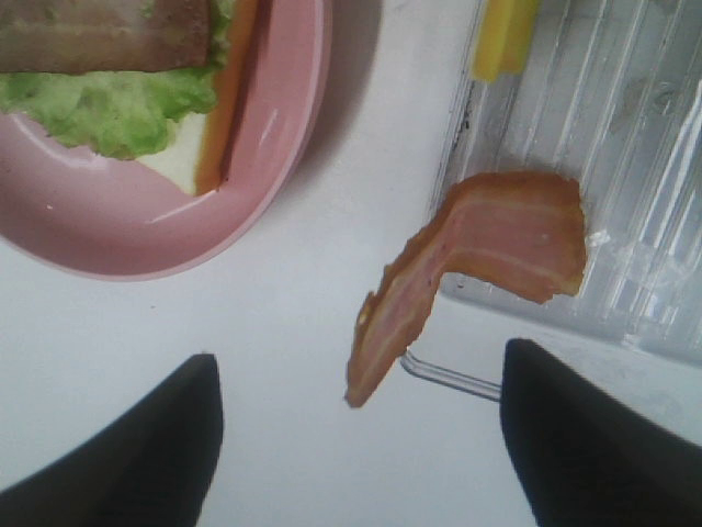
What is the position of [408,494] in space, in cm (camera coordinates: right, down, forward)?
(2.8, 12.3, 27.2)

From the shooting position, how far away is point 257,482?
29.5 cm

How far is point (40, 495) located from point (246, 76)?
0.180 meters

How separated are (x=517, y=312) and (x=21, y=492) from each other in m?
0.196

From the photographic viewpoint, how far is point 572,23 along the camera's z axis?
195 mm

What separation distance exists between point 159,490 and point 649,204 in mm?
191

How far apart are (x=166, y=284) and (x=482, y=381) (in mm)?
158

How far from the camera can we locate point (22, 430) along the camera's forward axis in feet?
1.092

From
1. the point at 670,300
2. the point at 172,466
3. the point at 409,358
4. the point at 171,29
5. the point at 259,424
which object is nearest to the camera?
the point at 172,466

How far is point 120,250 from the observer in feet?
0.820

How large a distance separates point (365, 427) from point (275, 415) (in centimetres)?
4.7

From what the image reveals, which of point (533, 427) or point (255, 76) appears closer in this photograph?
point (533, 427)

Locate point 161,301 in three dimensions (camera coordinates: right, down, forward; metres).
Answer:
(-0.095, 0.029, 0.276)

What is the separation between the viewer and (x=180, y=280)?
26.9 centimetres

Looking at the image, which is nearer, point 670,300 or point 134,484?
point 134,484

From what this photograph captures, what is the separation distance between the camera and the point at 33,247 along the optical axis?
248 millimetres

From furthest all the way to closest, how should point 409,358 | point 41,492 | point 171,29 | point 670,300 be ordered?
1. point 409,358
2. point 670,300
3. point 171,29
4. point 41,492

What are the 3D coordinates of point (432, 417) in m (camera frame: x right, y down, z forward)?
(0.038, 0.081, 0.256)

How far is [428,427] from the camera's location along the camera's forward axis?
25.8 centimetres

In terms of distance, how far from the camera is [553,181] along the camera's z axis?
0.205 metres

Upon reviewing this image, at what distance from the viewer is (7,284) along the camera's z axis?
0.983 ft

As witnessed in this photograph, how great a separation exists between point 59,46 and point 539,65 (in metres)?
0.179

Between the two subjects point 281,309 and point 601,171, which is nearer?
point 601,171
